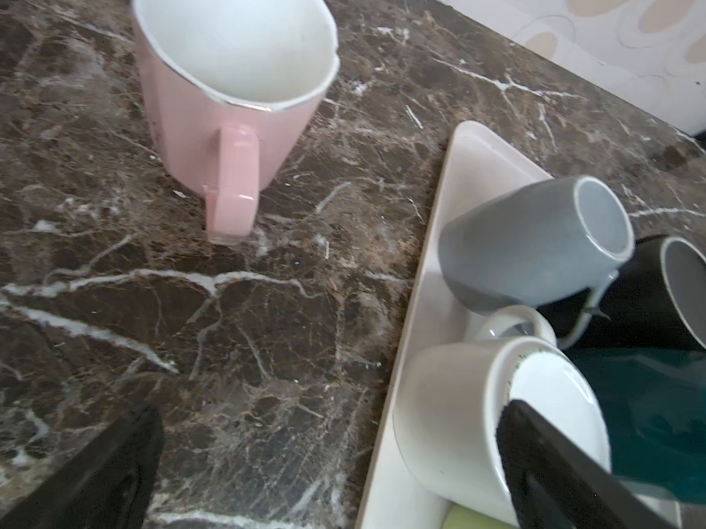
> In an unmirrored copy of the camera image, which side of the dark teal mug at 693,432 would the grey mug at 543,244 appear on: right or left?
left
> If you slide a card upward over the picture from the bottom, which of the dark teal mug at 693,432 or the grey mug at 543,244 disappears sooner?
the dark teal mug
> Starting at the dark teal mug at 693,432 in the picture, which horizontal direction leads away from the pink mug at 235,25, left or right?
right
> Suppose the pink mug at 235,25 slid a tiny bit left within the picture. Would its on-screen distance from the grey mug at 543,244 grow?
yes
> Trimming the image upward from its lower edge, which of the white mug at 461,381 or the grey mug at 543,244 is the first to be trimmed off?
the white mug
